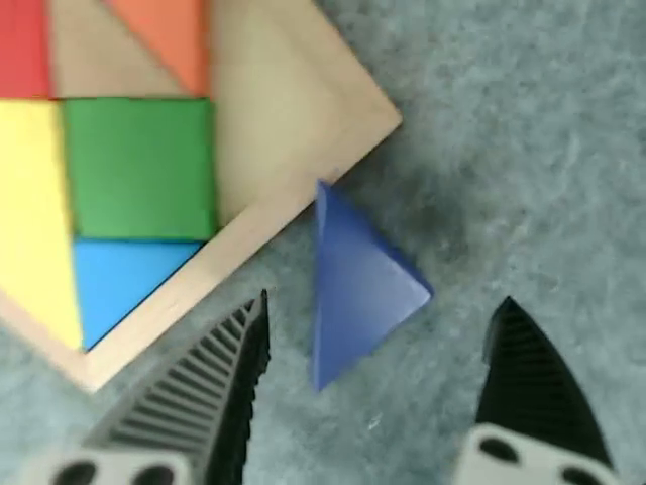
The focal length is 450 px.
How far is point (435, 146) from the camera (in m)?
0.12
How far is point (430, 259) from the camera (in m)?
0.13
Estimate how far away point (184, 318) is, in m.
0.14
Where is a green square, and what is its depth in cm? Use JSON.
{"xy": [140, 167], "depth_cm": 12.0}
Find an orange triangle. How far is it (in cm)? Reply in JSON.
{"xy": [167, 35], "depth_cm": 10.9}
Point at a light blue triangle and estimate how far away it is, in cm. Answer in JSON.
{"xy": [125, 283], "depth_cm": 13.3}
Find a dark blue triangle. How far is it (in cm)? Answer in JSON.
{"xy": [358, 283], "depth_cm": 12.3}
